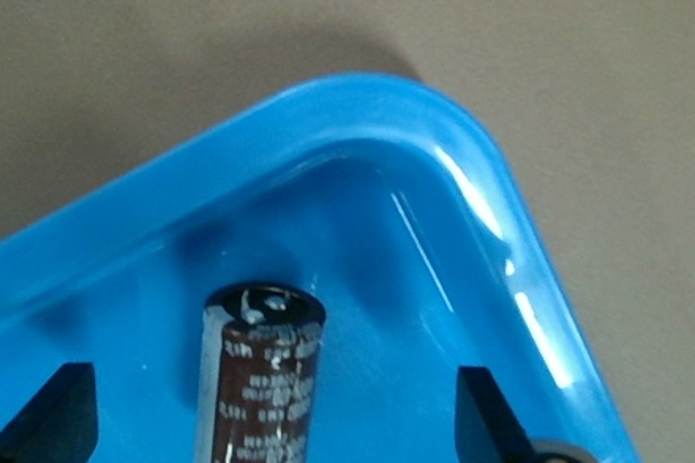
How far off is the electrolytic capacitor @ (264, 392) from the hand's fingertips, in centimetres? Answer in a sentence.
The straight-line distance between the gripper tips and the electrolytic capacitor @ (264, 392) is 2.6 centimetres.
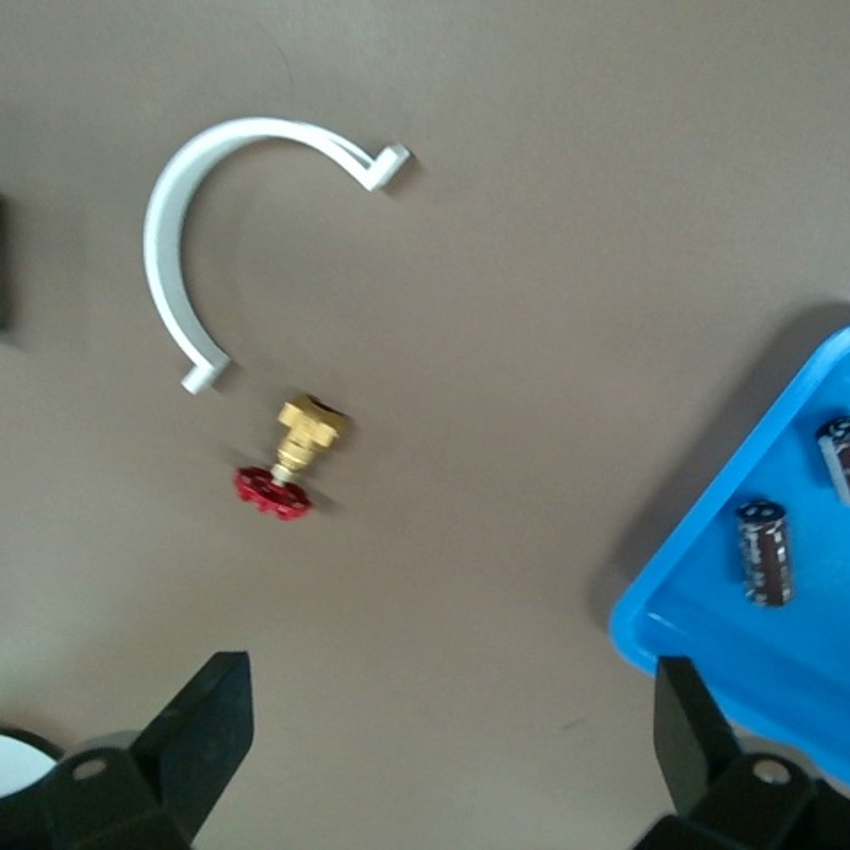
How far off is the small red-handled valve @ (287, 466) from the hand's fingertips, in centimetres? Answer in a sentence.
The straight-line distance between the gripper tips and the small red-handled valve @ (287, 466) is 29.9 centimetres.
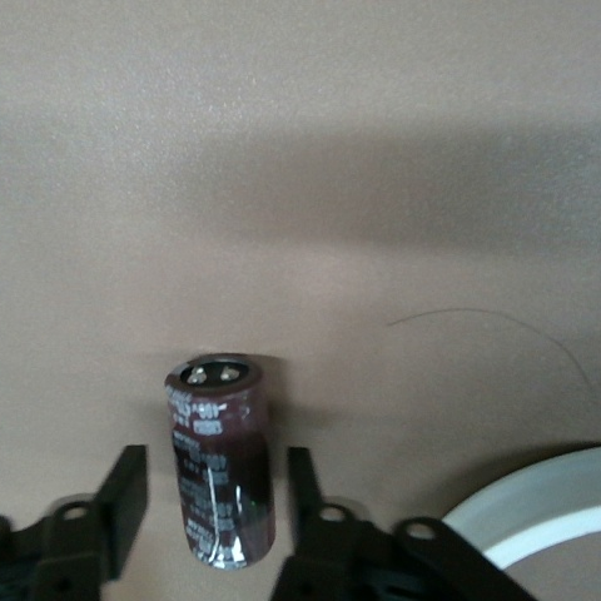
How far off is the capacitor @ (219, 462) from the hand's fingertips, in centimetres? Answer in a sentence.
The straight-line distance between the gripper tips and the capacitor @ (219, 462) is 2.9 centimetres.
